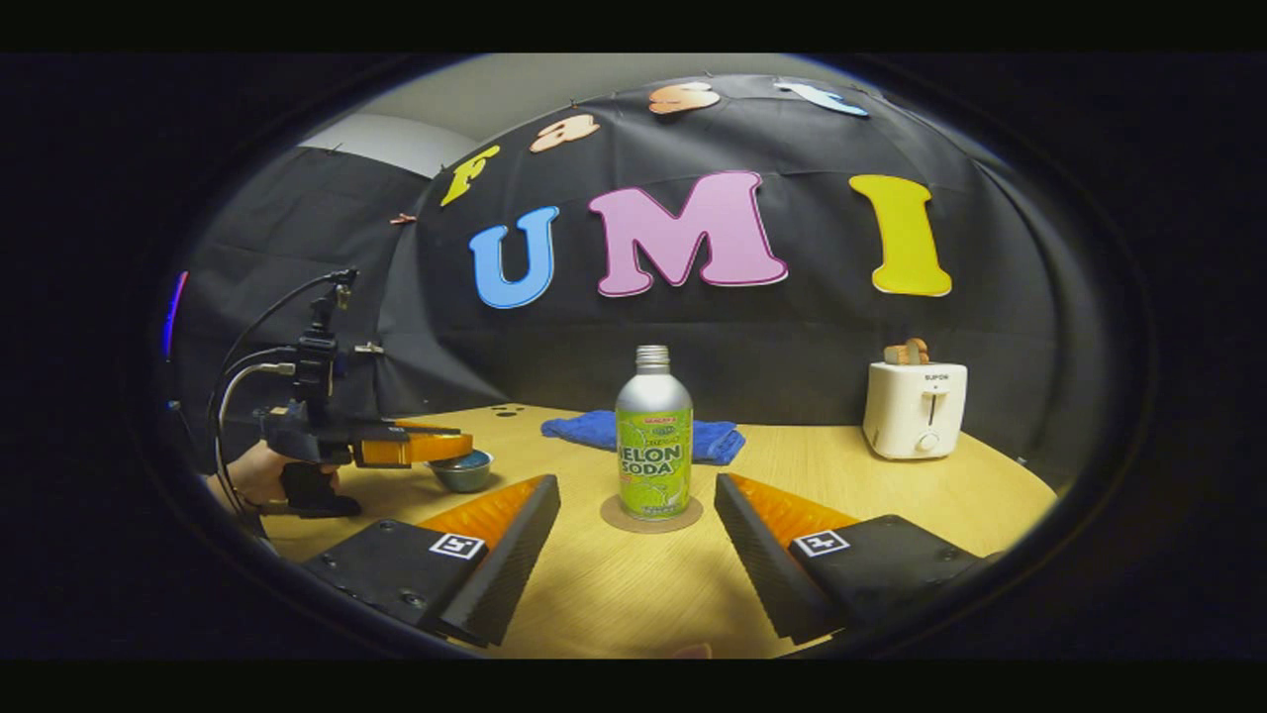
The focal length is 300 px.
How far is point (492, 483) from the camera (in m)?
0.344
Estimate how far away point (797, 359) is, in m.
0.529
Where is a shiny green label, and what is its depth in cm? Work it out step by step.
Location: (653, 434)
Endpoints: (618, 465), (690, 464)
Apparent span = sqrt((690 - 618)^2 + (465 - 464)^2) = 72 px
Actual span: about 6.6 cm
Depth = focal length * actual span / apparent span = 300 * 6.6 / 72 = 27.5 cm
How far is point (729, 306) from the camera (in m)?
0.552
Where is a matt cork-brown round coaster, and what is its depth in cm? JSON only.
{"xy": [614, 513], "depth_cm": 28.4}
